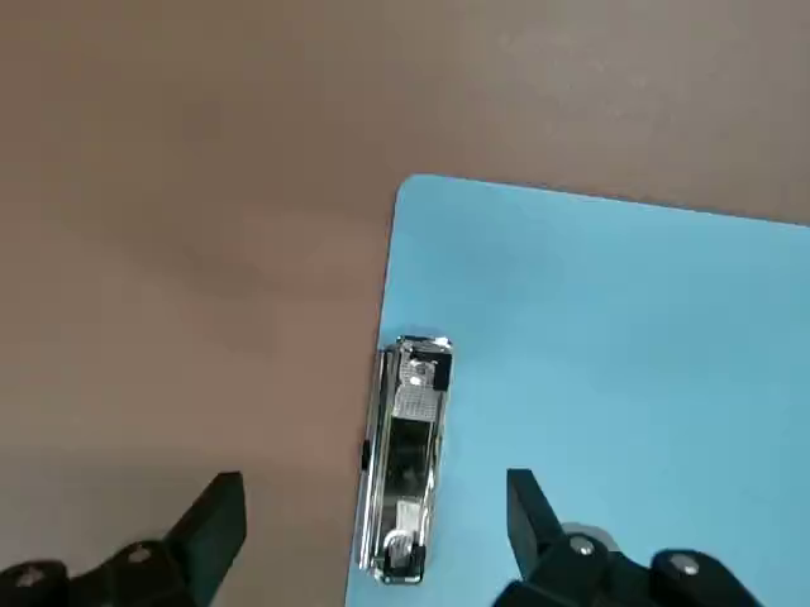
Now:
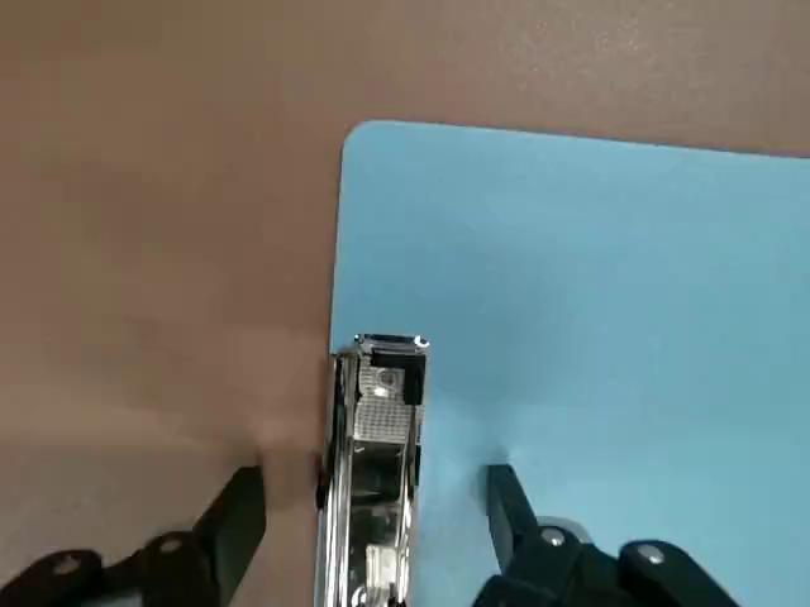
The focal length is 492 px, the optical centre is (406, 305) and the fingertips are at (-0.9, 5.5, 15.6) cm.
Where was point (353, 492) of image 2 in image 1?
[389, 458]
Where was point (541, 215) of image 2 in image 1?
[556, 254]
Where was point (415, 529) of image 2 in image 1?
[437, 491]
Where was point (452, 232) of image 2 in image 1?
[481, 263]
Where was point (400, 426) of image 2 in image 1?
[429, 408]
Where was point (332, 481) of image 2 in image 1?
[374, 449]
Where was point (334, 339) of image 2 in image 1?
[382, 340]
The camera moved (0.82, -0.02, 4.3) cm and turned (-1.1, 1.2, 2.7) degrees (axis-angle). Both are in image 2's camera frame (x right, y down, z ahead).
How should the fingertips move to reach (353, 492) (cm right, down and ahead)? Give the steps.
Match in image 1: (389, 458)
Lens distortion: small
With the camera's turn undone = (389, 458) rotated by (1.1, -1.2, -2.7) degrees = (386, 449)
Shift in y = 449 − 492 = -43 px
Pixels from centre = 449 − 305 = 144 px
Depth = (focal length × move down − pixels from centre × move ahead) / shift = (492 × (-0.02) − 144 × 4.3) / (-43) = (-9.84 − 619.2) / (-43) = -629.04 / (-43) = 14.6 cm
Right of the camera = (x − centre x) × depth / focal length = (353 − 406) × 14.6 / 492 = -1.6 cm
Down from the camera = (y − centre y) × depth / focal length = (492 − 305) × 14.6 / 492 = 5.5 cm
Offset = (right, down, depth) − fingertips = (-1.6, 5.5, 14.6) − (-0.9, 5.5, 15.6) = (-0.7, 0.0, -1.0) cm
Between the fingers? yes
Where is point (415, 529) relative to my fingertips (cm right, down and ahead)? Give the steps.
Match in image 1: (437, 491)
Lens distortion: small
With the camera's turn undone = (437, 491) rotated by (1.1, -1.2, -2.7) degrees = (435, 479)
Shift in y = 479 − 529 = -50 px
Pixels from centre = 479 − 305 = 174 px
Depth = (focal length × move down − pixels from centre × move ahead) / shift = (492 × (-0.02) − 174 × 4.3) / (-50) = (-9.84 − 748.2) / (-50) = -758.04 / (-50) = 15.2 cm
Right of the camera = (x − centre x) × depth / focal length = (415 − 406) × 15.2 / 492 = 0.3 cm
Down from the camera = (y − centre y) × depth / focal length = (529 − 305) × 15.2 / 492 = 6.9 cm
Offset = (right, down, depth) − fingertips = (0.3, 6.9, 15.2) − (-0.9, 5.5, 15.6) = (1.2, 1.4, -0.4) cm
Between the fingers? maybe
